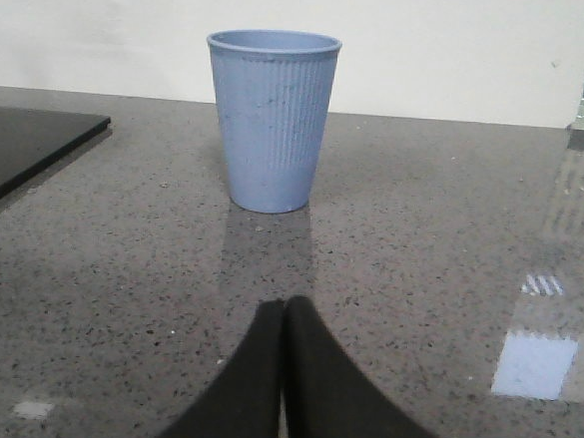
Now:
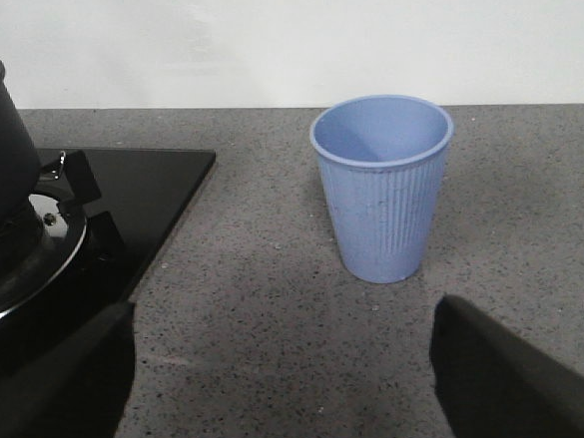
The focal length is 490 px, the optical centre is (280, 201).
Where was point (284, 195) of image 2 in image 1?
[178, 153]
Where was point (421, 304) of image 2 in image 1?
[305, 228]
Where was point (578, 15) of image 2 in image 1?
[454, 35]
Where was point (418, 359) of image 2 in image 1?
[297, 263]
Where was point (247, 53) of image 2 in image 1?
[156, 37]
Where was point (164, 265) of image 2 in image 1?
[30, 191]
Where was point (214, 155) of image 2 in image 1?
[108, 119]
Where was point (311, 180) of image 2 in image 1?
[208, 146]
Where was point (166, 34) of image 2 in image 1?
[75, 7]
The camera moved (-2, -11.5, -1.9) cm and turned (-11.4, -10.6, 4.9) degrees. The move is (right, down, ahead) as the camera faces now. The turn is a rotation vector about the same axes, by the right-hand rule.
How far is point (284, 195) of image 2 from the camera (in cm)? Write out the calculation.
Match in image 1: (178, 153)
Lens distortion: small
With the camera's turn undone = (178, 153) rotated by (11.4, 10.6, -4.9) degrees = (260, 59)
Disparity in y = 59 - 195 = -136 px
Pixels from centre = 59 - 201 = -142 px
Depth = (focal length * move down - pixels from centre * move ahead) / disparity = (490 * (-11.5) - (-142) * (-1.9)) / (-136) = (-5635 - 269.8) / (-136) = -5904.8 / (-136) = 43.4 cm
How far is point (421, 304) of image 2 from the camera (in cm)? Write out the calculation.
Match in image 1: (305, 228)
Lens distortion: small
With the camera's turn undone = (305, 228) rotated by (11.4, 10.6, -4.9) degrees = (397, 123)
Disparity in y = 123 - 304 = -181 px
Pixels from centre = 123 - 201 = -78 px
Depth = (focal length * move down - pixels from centre * move ahead) / disparity = (490 * (-11.5) - (-78) * (-1.9)) / (-181) = (-5635 - 148.2) / (-181) = -5783.2 / (-181) = 32.0 cm
